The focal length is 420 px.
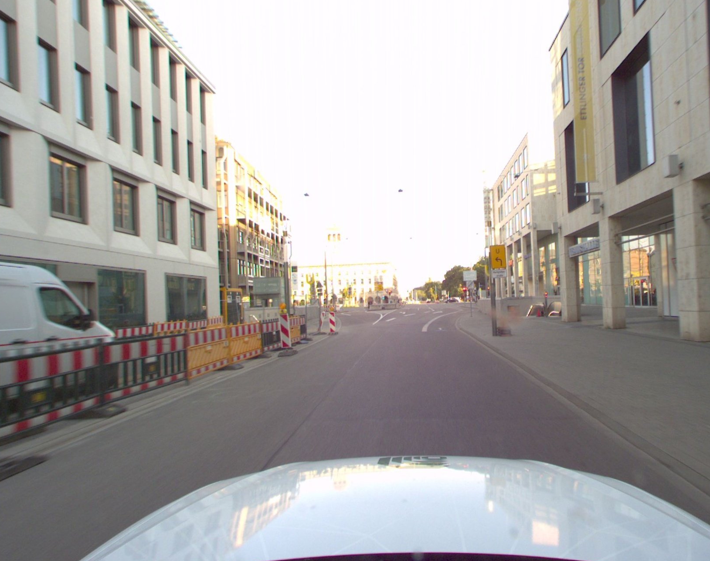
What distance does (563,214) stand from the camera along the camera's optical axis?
20.0 meters

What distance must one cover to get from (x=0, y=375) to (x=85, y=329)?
143 inches

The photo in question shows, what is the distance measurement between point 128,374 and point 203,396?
1182 mm

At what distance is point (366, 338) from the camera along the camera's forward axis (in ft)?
58.2

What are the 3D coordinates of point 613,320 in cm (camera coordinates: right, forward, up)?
(983, 1493, -151)

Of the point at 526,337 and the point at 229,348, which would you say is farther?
the point at 526,337

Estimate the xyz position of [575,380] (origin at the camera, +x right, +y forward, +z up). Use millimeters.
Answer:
(3821, 6831, -1703)

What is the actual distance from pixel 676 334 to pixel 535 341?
13.5ft

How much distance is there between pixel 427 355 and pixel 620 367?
4755 mm

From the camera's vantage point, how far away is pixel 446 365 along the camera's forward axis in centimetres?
924

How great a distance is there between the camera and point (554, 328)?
1680 cm

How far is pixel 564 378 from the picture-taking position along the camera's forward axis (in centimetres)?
704

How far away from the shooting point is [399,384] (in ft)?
24.2

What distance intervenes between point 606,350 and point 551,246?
1823 inches

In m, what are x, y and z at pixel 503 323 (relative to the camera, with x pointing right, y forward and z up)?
(8.19, 22.29, -2.34)

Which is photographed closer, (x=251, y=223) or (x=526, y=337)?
(x=526, y=337)

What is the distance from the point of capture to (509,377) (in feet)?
25.0

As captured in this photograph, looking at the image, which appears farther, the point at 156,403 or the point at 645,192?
the point at 645,192

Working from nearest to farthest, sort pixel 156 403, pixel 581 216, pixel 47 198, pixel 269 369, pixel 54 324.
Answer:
pixel 156 403 < pixel 54 324 < pixel 269 369 < pixel 47 198 < pixel 581 216

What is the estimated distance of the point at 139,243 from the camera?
17400mm

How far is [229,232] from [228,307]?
1052 inches

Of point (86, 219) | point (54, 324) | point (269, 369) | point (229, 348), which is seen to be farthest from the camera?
point (86, 219)

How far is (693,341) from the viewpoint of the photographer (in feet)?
32.9
